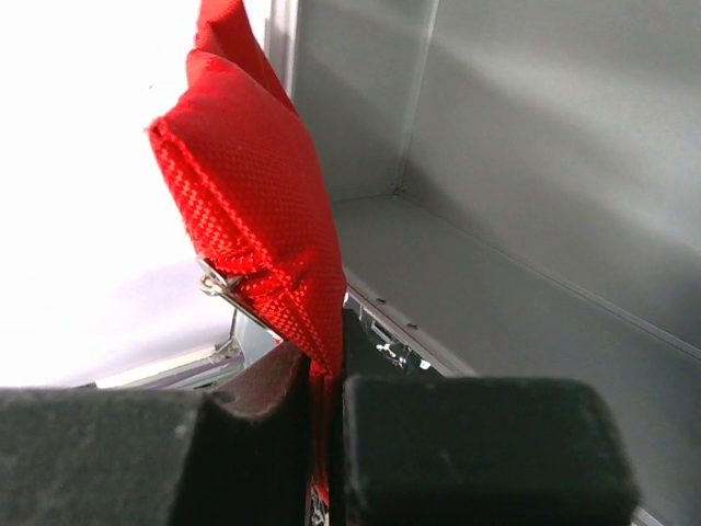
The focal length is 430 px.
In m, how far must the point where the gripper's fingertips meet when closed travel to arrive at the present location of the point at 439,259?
0.125

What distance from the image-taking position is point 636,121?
199 mm

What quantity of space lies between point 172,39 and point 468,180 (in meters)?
0.282

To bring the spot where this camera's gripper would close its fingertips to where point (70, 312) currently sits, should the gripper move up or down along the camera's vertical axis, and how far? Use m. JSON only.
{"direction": "down", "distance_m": 0.038}

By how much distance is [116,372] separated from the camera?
24.86 inches

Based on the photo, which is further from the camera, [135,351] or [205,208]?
[135,351]

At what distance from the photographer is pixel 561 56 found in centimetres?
22.0

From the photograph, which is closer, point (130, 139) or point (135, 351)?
point (130, 139)

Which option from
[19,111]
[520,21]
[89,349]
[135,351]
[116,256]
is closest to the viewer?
[520,21]

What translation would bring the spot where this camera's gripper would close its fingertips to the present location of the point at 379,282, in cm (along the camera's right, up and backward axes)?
(2.3, 0.9, -7.6)

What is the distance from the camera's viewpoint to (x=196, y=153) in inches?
2.91

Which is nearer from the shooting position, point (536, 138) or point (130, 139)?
point (536, 138)

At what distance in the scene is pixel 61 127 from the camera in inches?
14.56

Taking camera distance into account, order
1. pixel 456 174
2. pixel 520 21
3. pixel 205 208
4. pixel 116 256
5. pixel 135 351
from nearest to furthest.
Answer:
pixel 205 208, pixel 520 21, pixel 456 174, pixel 116 256, pixel 135 351

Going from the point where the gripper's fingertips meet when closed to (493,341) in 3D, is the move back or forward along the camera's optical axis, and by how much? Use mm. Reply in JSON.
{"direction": "forward", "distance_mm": 47}

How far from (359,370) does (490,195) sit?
214 millimetres

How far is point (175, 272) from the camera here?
55.8 centimetres

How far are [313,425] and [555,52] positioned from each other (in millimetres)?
222

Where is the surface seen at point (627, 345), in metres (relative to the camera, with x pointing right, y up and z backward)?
(0.132, -0.038, -0.205)

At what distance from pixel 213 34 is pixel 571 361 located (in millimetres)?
187

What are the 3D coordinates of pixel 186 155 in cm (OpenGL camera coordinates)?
(-2.8, 1.9, -7.3)

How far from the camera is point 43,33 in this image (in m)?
0.320

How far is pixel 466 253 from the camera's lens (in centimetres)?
26.6

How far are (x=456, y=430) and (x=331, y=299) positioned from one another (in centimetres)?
6.6

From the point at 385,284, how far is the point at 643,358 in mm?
126

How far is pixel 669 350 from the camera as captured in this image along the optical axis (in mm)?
204

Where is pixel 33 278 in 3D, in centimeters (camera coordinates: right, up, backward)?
(-33.9, -1.3, -45.4)
